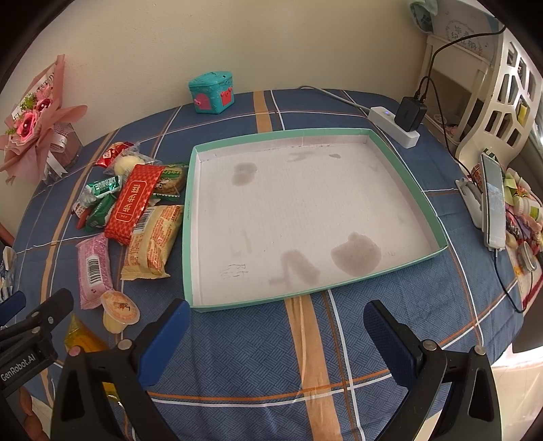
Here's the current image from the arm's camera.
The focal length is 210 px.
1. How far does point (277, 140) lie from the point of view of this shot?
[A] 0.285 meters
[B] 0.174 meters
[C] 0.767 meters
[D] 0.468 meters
[A] 0.285 meters
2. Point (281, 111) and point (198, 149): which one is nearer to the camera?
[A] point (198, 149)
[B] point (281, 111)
[A] point (198, 149)
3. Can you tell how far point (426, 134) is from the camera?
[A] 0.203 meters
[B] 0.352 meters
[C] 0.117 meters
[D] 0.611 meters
[B] 0.352 meters
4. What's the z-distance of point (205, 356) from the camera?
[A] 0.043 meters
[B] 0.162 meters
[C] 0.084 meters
[B] 0.162 meters
